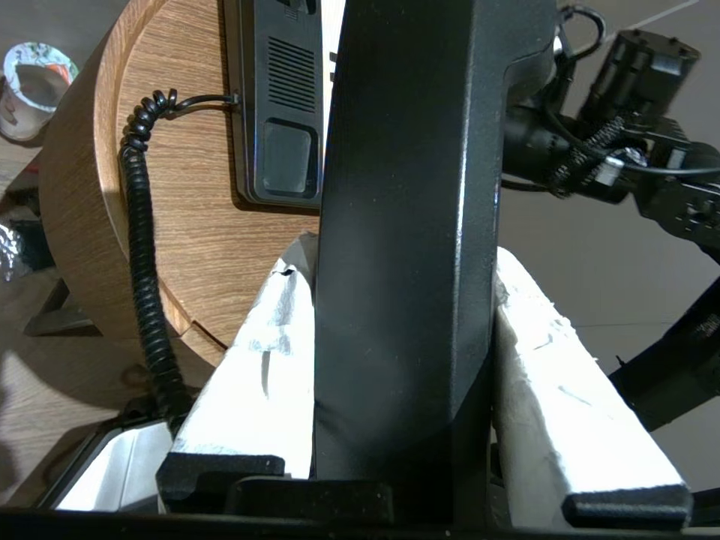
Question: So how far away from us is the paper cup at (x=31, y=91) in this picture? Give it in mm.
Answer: 671

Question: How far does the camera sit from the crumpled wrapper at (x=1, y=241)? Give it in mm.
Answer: 745

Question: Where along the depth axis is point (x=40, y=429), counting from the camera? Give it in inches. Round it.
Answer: 30

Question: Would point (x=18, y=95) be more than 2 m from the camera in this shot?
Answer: no

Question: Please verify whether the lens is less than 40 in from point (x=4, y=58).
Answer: yes

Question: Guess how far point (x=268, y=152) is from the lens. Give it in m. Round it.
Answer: 0.37

